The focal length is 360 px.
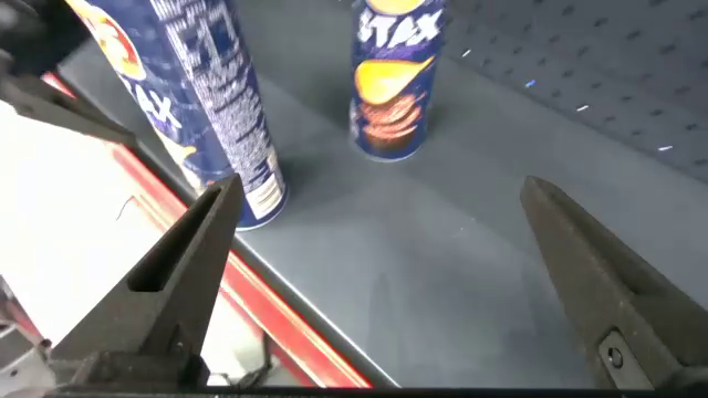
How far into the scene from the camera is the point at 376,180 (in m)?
0.30

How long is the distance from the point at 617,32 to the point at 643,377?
0.982ft

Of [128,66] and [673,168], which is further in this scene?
[673,168]

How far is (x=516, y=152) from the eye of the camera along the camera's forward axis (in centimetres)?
31.9

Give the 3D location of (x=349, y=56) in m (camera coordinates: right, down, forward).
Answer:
(-0.004, -0.156, 0.395)

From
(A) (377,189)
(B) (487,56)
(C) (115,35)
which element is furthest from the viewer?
(B) (487,56)

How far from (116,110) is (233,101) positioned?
9.75 inches

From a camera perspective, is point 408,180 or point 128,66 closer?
point 128,66

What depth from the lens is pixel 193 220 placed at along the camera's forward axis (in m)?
0.09

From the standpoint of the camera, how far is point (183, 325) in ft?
0.25

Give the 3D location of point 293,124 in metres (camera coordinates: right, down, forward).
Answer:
(-0.055, -0.071, 0.340)

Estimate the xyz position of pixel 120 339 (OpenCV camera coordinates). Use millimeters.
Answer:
(-40, 24, 62)

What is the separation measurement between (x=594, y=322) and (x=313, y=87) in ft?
1.09

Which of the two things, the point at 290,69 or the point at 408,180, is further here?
the point at 290,69

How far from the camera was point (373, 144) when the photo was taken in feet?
0.97

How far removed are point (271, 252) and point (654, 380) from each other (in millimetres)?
230

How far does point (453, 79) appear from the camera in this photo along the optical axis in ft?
1.21

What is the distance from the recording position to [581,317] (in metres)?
0.09

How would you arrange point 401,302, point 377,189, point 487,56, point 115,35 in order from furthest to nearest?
1. point 487,56
2. point 377,189
3. point 401,302
4. point 115,35

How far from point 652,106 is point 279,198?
0.30 metres

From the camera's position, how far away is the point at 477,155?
31.7 cm

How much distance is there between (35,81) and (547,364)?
373mm

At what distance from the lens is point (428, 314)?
0.24 meters
